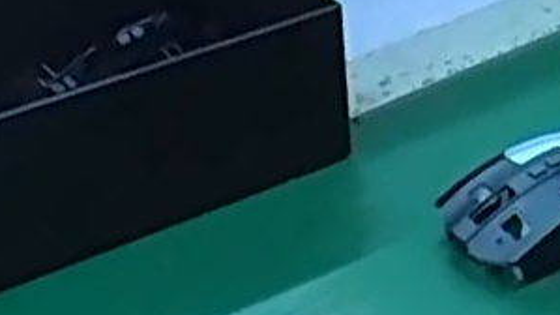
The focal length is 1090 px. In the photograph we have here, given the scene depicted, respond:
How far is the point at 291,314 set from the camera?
0.471 m

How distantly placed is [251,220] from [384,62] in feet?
0.527

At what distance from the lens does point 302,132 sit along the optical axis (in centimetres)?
52.3

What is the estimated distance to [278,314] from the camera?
474 mm

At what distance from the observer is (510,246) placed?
47.0cm

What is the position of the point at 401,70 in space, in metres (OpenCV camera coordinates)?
(0.072, -0.051, 0.642)

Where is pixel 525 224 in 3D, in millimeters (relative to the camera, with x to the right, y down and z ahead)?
(107, 29, 476)

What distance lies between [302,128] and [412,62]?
14.9 cm

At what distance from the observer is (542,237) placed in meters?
0.471

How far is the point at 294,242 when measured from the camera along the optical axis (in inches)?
21.00

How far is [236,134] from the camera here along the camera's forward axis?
0.500 metres

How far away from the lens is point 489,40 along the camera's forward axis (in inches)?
25.60

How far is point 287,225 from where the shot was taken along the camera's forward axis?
1.770ft

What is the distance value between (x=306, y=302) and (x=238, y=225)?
74mm

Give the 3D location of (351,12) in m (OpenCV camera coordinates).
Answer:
(0.050, -0.102, 0.767)

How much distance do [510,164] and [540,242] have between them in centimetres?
4.5
